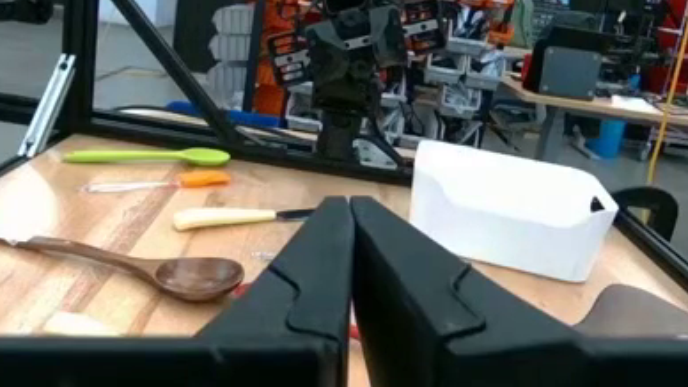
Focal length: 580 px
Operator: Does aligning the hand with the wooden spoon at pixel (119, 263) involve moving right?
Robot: No
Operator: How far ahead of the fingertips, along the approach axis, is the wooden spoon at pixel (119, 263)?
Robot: 302 millimeters
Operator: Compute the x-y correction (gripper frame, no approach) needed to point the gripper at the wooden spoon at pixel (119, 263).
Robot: Left: 152 millimeters; down: 218 millimeters
